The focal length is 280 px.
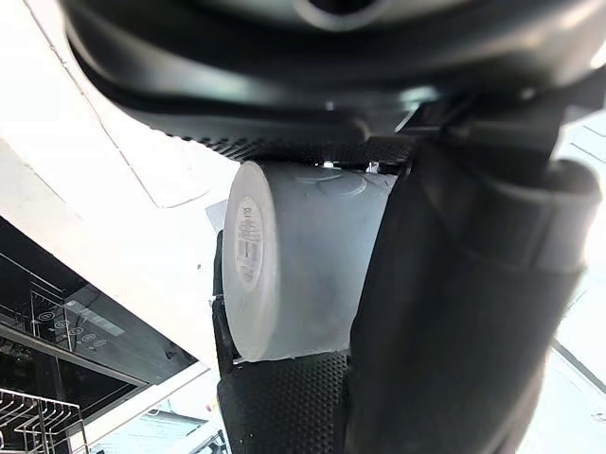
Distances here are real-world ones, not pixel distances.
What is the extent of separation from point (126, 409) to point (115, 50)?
0.790m

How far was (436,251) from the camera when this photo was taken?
0.051m

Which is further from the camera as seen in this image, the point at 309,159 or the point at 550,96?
the point at 309,159

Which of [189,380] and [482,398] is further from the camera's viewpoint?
[189,380]

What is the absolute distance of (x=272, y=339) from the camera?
2.89 inches

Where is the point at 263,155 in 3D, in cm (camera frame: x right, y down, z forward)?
(-1.4, -2.2, 7.4)

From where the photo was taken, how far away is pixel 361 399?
6.7 cm

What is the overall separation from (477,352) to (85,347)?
0.533 m

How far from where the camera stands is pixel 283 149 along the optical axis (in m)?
0.068

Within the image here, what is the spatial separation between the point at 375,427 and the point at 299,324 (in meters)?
0.028

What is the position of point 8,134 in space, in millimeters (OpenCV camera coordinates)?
(-220, -75, 197)

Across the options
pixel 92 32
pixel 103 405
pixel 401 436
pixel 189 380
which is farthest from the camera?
pixel 189 380

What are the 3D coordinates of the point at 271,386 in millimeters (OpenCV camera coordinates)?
(-22, 70, 136)

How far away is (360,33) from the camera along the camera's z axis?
0.040m

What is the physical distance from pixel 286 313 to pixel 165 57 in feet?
0.185

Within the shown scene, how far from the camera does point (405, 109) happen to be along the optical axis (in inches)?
1.92

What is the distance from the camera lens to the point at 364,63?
0.140ft

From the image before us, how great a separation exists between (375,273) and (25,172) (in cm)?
26.7

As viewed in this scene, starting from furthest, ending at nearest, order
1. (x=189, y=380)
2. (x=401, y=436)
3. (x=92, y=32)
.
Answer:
(x=189, y=380), (x=401, y=436), (x=92, y=32)

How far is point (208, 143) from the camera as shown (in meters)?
0.064

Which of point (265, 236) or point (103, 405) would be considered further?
point (103, 405)

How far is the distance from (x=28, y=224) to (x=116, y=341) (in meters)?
0.289

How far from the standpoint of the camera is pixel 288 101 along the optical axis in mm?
48
